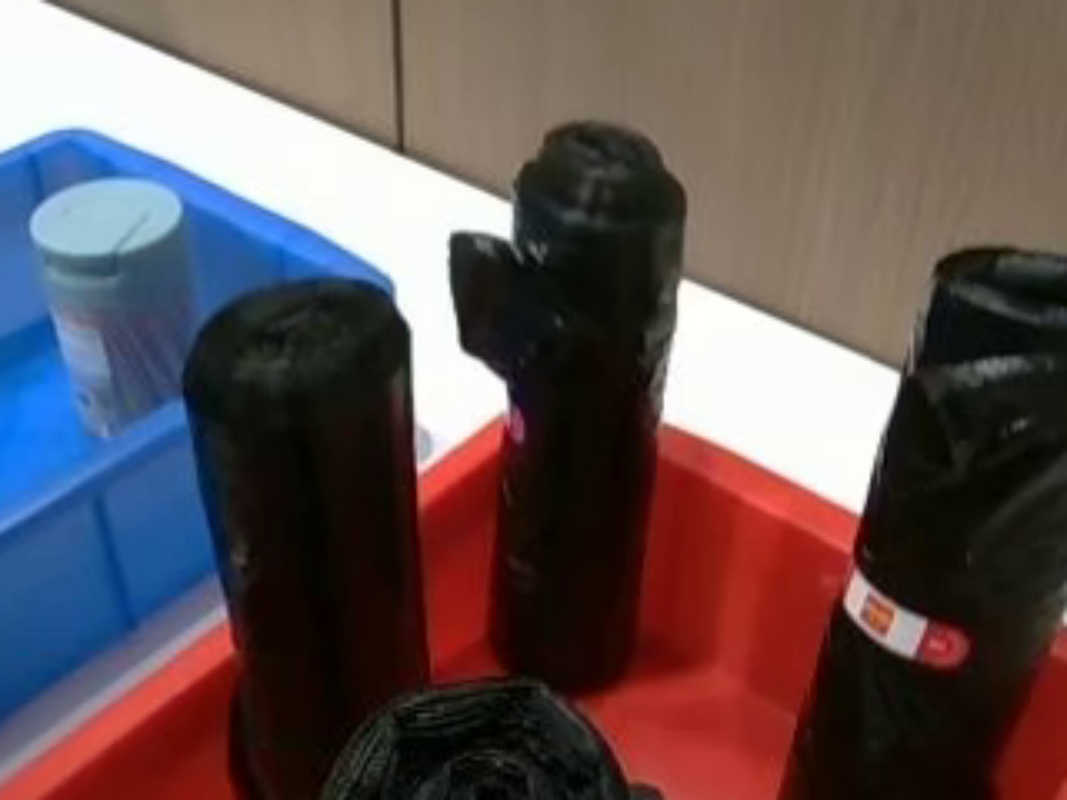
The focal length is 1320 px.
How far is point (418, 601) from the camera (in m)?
0.277
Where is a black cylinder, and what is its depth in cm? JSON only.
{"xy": [298, 395], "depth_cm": 22.8}
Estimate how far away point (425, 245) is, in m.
0.569
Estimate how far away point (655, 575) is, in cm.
37.7
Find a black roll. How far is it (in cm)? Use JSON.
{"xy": [1038, 355], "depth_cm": 23.5}
